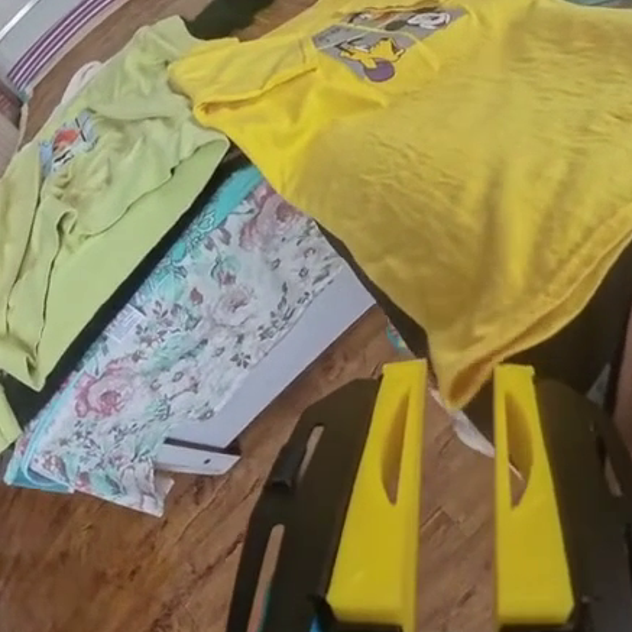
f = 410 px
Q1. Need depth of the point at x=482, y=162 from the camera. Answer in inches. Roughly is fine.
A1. 10 inches

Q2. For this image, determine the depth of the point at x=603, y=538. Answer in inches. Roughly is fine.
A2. 2 inches

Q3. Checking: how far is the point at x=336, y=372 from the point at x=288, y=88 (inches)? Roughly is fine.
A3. 26 inches

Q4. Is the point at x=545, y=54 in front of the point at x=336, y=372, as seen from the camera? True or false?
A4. true

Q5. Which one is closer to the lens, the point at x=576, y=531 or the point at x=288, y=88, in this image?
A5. the point at x=576, y=531

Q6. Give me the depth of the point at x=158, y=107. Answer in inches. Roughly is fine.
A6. 21 inches

